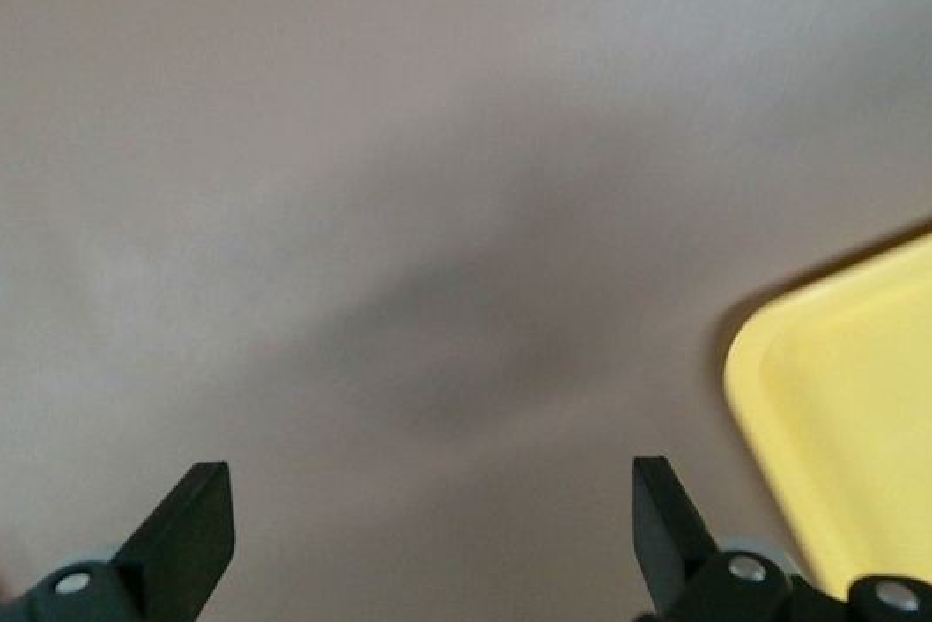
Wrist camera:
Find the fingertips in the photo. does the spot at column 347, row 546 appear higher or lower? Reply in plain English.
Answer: In the photo, the spot at column 347, row 546 appears lower than the fingertips.
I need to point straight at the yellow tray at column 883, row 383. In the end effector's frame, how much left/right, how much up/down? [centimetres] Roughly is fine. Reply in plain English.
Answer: It's 20 cm right and 3 cm down.
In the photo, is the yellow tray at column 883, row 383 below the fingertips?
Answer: No.
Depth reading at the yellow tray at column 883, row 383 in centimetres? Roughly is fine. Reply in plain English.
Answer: Roughly 32 cm.
